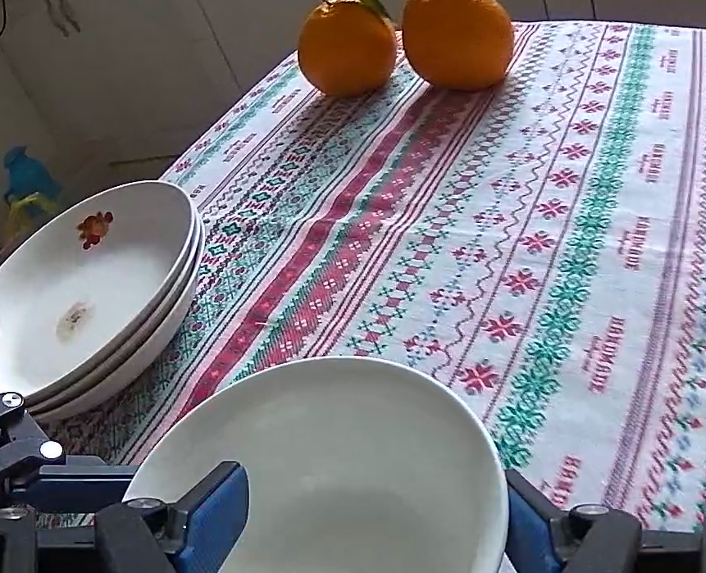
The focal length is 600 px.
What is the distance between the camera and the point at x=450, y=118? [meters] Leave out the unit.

0.404

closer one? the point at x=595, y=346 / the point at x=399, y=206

point at x=595, y=346

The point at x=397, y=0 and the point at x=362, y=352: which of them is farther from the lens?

point at x=397, y=0

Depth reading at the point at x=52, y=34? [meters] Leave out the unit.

1.478

